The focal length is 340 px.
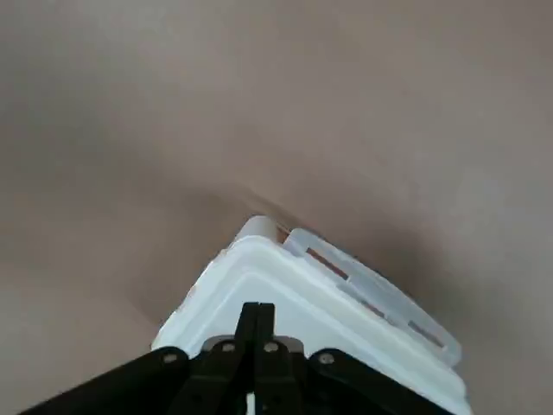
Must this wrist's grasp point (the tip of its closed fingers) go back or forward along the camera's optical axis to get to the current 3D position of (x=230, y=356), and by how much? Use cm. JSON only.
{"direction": "back", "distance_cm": 5.0}

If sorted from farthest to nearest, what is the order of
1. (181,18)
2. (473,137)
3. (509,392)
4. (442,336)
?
(509,392) → (473,137) → (181,18) → (442,336)

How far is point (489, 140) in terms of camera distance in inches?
12.85

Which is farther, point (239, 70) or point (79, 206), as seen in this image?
point (79, 206)

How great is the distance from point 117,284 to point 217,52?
26.0 cm

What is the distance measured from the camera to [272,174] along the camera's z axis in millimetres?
334

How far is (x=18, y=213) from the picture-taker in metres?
0.343

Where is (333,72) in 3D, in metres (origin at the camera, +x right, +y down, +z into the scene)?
(0.052, -0.131, 0.313)

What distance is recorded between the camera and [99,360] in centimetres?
38.0

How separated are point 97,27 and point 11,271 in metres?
0.268

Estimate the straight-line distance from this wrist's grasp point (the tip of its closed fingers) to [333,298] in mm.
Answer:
90

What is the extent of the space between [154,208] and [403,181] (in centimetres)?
25.4

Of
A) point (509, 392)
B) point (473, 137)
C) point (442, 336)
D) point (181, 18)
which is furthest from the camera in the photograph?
point (509, 392)

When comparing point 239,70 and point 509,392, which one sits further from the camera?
point 509,392

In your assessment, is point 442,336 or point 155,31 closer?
point 442,336

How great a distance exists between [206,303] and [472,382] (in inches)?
13.55

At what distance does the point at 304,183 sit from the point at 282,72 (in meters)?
0.107

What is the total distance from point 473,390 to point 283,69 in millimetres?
415

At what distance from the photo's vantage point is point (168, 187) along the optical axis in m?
0.337

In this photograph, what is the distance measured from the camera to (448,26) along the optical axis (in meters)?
0.304

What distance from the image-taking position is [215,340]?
11.5 cm

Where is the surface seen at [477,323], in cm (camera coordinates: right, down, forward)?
(22.2, 12.4, 37.0)

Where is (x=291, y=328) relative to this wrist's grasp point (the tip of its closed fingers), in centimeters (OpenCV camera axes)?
(1.7, 2.6, 6.5)

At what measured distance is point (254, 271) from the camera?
217 mm

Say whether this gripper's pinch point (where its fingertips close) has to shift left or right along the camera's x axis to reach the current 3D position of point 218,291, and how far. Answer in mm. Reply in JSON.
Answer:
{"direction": "left", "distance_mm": 32}

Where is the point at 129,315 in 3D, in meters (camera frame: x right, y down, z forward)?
(-0.164, 0.113, 0.367)

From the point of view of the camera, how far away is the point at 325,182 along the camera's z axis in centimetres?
33.6
